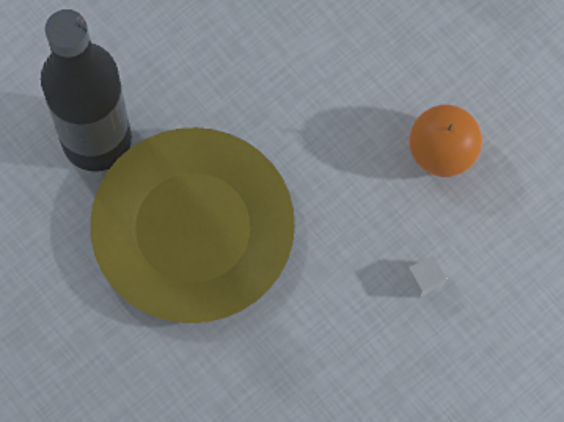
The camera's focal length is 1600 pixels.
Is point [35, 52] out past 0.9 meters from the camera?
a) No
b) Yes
b

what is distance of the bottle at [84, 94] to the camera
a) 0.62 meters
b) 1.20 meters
b

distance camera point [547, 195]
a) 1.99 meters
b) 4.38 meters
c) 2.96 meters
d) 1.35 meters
d

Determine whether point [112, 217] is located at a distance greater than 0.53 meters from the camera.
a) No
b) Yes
b

